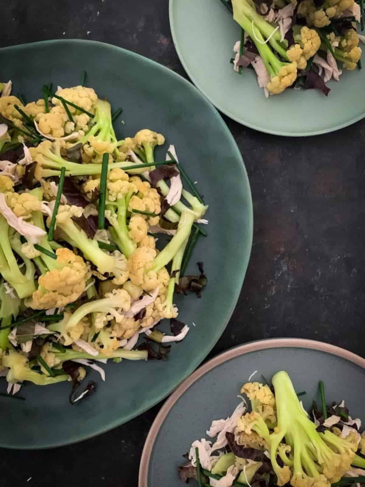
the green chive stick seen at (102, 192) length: 0.050 metres.
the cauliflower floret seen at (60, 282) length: 0.042 metres.
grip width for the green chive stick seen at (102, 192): 0.004 metres.
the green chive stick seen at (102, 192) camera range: 0.453 metres.
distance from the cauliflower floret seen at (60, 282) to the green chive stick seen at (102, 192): 0.065 metres.
